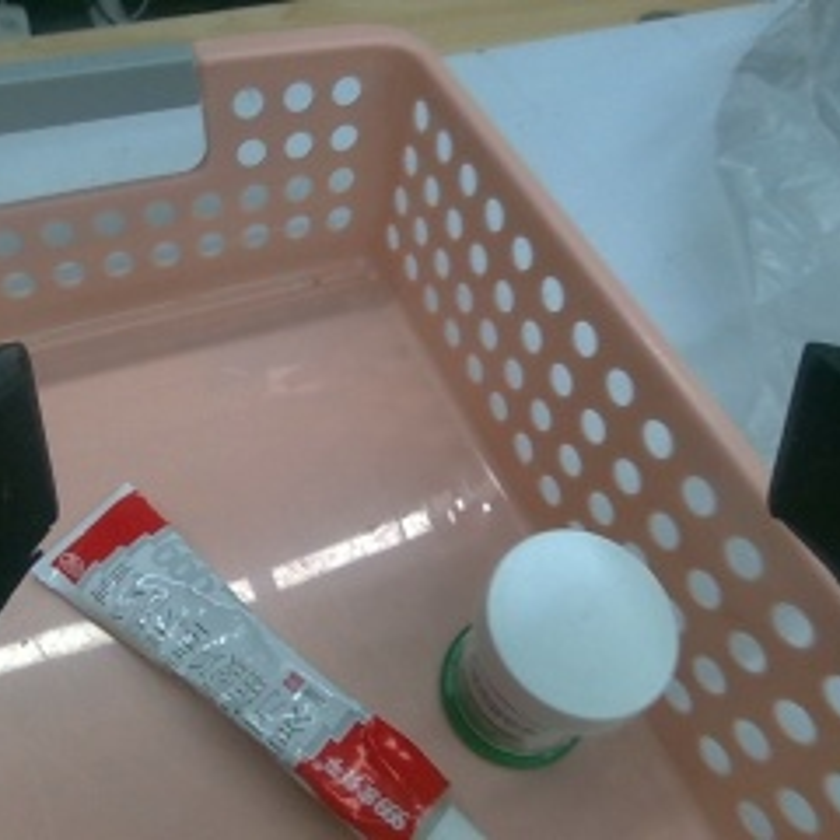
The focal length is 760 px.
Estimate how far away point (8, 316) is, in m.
0.23
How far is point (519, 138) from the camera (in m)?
0.33
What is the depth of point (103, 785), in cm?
17.7
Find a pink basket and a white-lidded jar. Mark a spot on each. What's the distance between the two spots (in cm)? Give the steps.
Pink basket: pixel (351, 355), depth ≈ 25.5 cm
White-lidded jar: pixel (561, 659), depth ≈ 15.0 cm
Offset across the image ≈ 8.2 cm
Depth offset = 25.5 - 15.0 = 10.5 cm
Straight-line distance = √(offset across the image² + depth offset²) = √(8.2² + 10.5²) = 13.3 cm
